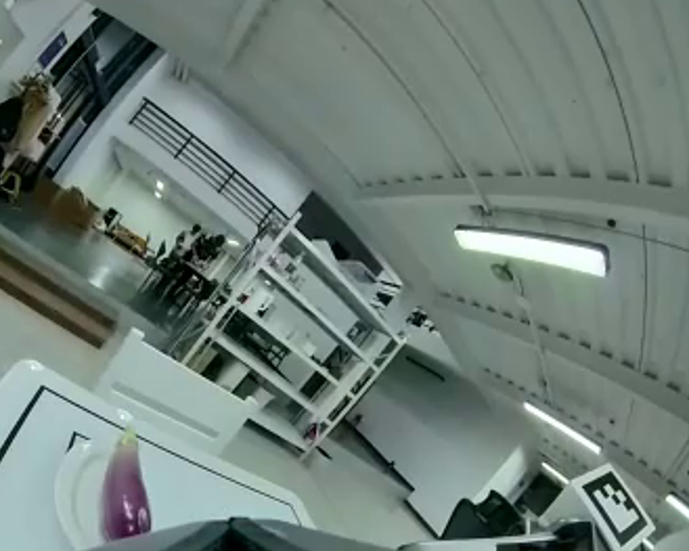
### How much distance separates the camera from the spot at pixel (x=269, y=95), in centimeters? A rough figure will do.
295 centimeters

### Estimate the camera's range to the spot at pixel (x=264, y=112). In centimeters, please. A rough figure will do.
319 centimeters

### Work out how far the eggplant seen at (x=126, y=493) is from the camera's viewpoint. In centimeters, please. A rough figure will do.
19 centimeters

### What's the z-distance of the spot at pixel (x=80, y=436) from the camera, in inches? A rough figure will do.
10 inches

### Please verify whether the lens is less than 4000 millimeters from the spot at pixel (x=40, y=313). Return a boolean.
true

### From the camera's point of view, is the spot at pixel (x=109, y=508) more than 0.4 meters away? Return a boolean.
false

